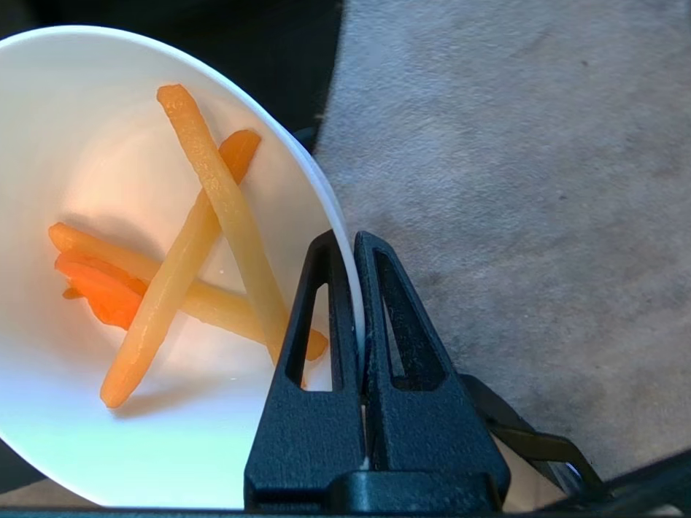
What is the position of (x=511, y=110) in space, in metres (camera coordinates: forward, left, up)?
(0.728, -0.251, 0.225)

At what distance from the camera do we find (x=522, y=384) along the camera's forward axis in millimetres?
840

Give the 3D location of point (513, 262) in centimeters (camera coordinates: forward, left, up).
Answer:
(78.8, -27.3, -0.5)

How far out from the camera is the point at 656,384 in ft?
2.727

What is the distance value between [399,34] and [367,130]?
5.62 inches

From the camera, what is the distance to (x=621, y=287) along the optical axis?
2.600 feet

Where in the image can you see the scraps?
[173,288]

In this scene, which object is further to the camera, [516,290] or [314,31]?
[516,290]

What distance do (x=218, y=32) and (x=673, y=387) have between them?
91.1cm

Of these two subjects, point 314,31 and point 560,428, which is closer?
point 314,31

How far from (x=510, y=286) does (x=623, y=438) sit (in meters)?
0.353

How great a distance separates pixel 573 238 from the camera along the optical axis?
2.544 feet

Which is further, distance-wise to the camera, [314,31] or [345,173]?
[345,173]

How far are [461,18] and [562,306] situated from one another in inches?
18.97

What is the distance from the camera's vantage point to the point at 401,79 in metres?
0.708

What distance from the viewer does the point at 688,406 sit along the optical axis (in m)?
0.838

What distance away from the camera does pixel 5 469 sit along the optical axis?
15.46 inches

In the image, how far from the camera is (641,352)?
0.818 metres
